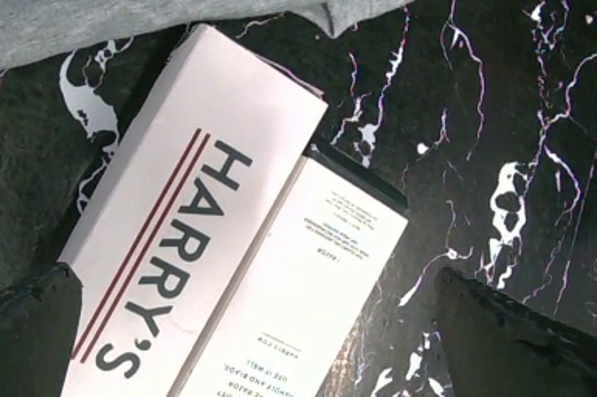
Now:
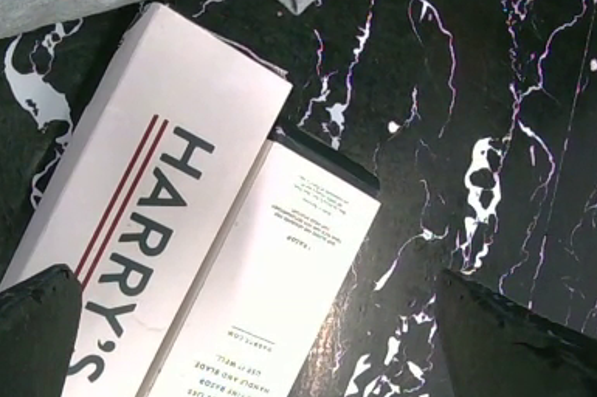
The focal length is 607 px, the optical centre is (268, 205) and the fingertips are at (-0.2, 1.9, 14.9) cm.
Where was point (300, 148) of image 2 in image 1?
[332, 164]
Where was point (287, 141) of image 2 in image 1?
[320, 158]
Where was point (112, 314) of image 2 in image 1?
[149, 314]
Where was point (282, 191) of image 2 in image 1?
[315, 205]
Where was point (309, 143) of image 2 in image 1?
[341, 160]
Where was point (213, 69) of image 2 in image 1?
[253, 86]
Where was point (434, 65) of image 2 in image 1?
[464, 91]
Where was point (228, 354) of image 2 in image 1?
[257, 359]
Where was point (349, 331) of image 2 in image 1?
[373, 344]
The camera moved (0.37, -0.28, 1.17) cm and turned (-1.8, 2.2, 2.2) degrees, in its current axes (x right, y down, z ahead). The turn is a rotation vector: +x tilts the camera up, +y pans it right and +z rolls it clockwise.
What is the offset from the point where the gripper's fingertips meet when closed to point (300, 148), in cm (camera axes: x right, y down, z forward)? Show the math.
Match in image 1: (332, 164)
Lens distortion: small
Without the rotation = (332, 164) rotated by (1.8, -2.2, -2.2) degrees = (307, 143)
Parallax in x = 307 - 300 = 7 px, too small to triangulate
Depth ≈ 23.2 cm
Right of the camera = (x - centre x) × depth / focal length = (300 - 268) × 23.2 / 607 = 1.2 cm
Down from the camera = (y - centre y) × depth / focal length = (148 - 205) × 23.2 / 607 = -2.2 cm
Offset = (right, down, depth) - fingertips = (1.2, -2.2, 23.2) - (-0.2, 1.9, 14.9) = (1.4, -4.1, 8.3) cm
Would closing now pinch that exact spot? no
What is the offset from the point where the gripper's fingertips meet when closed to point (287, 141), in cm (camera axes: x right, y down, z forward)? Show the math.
Match in image 1: (320, 158)
Lens distortion: small
Without the rotation = (320, 158) rotated by (1.8, -2.2, -2.2) degrees = (295, 137)
Parallax in x = 295 - 287 = 8 px, too small to triangulate
Depth ≈ 23.0 cm
Right of the camera = (x - centre x) × depth / focal length = (287 - 268) × 23.0 / 607 = 0.7 cm
Down from the camera = (y - centre y) × depth / focal length = (141 - 205) × 23.0 / 607 = -2.4 cm
Offset = (right, down, depth) - fingertips = (0.7, -2.4, 23.0) - (-0.2, 1.9, 14.9) = (0.9, -4.3, 8.1) cm
Would closing now pinch that exact spot? no
